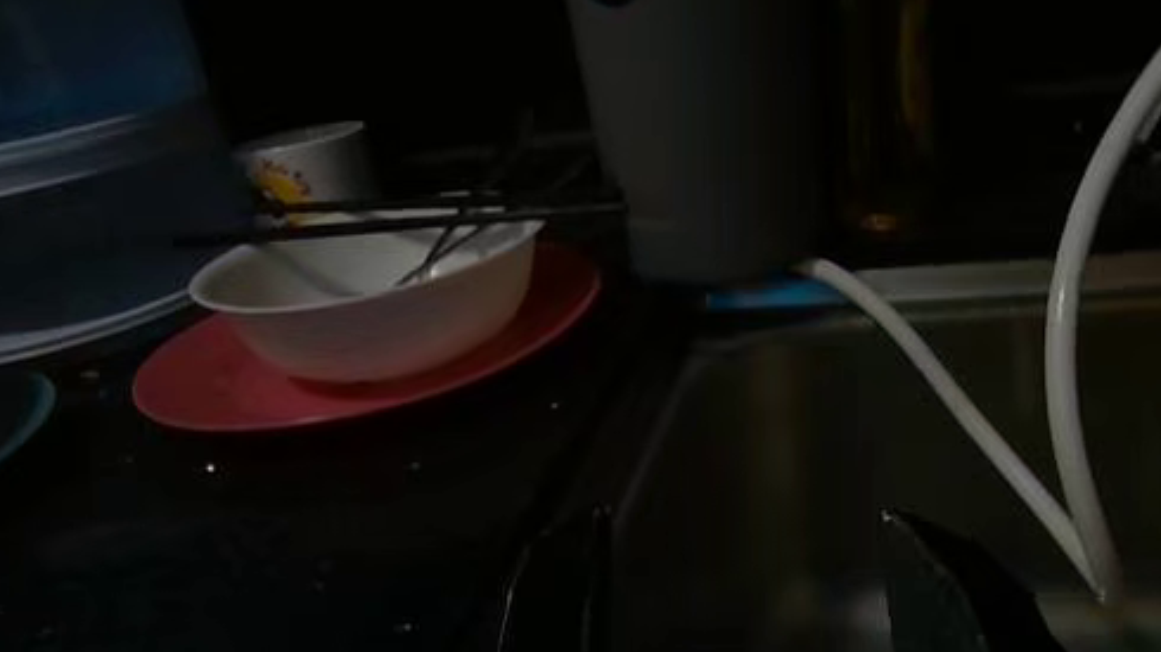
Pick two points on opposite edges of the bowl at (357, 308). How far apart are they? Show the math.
True size ≈ 12.1 cm
Edge pixels: (228, 319), (523, 296)
Apparent size = √((523 − 228)² + (319 − 296)²) = 296 px
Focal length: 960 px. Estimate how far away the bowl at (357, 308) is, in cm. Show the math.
Distance = focal length × true size ÷ apparent size = 960 × 12.1 ÷ 296 = 39.2 cm
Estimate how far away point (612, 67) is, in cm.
45.0
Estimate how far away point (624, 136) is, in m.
0.464
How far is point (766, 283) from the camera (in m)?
0.503
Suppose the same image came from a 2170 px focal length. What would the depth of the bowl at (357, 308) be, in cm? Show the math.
Distance = focal length × true size ÷ apparent size = 2170 × 12.1 ÷ 296 = 88.7 cm
